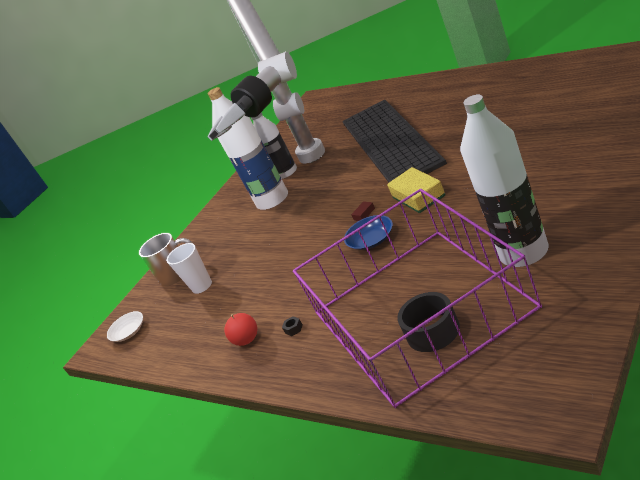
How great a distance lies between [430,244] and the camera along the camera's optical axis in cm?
144.4

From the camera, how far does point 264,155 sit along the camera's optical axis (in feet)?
5.804

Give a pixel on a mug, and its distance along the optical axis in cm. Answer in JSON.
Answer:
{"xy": [161, 258], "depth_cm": 168.5}

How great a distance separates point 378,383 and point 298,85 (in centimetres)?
325.0

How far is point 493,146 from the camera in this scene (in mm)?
1162

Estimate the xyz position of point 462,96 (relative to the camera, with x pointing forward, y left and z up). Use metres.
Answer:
(1.871, -0.357, 0.360)

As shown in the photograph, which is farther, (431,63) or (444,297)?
(431,63)

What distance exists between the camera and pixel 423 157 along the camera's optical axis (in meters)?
1.681

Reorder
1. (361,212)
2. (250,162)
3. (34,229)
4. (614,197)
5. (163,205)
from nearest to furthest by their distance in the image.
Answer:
(614,197) → (361,212) → (250,162) → (163,205) → (34,229)

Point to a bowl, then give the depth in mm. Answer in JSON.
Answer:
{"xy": [125, 327], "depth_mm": 1653}

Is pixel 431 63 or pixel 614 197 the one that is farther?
pixel 431 63

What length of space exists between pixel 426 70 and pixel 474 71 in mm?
1781

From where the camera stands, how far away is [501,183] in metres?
1.193

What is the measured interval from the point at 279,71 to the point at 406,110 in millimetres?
543

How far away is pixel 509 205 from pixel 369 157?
638 mm

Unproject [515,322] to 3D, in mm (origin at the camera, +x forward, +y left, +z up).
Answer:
(1184, -310, -131)

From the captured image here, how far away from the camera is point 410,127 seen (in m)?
1.824

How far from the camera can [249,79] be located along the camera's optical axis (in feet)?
4.747

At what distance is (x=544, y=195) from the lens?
4.656 feet
